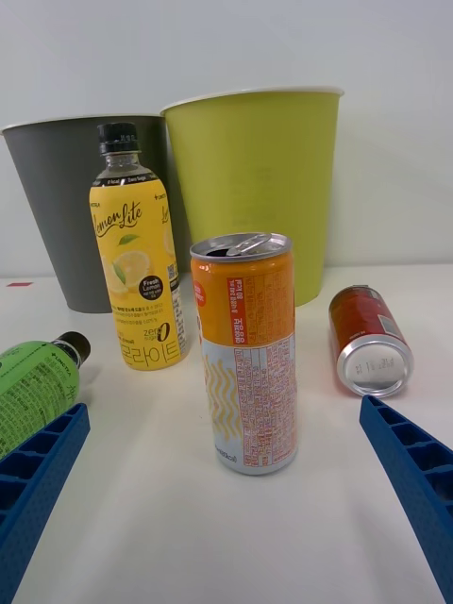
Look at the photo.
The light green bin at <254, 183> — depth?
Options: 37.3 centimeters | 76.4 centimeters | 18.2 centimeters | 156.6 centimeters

37.3 centimeters

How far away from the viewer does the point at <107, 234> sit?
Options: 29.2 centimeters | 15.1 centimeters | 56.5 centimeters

29.2 centimeters

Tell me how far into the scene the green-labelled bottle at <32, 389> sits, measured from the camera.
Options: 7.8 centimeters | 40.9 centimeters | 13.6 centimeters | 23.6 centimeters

23.6 centimeters

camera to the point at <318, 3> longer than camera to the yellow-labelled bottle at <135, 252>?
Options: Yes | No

Yes

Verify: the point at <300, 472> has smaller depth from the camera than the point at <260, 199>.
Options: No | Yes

Yes

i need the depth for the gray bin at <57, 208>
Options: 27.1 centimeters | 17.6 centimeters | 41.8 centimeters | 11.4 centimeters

41.8 centimeters

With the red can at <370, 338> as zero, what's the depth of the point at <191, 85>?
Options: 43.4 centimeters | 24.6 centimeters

24.6 centimeters

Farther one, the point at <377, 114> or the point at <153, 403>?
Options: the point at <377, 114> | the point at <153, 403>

the point at <377, 114>

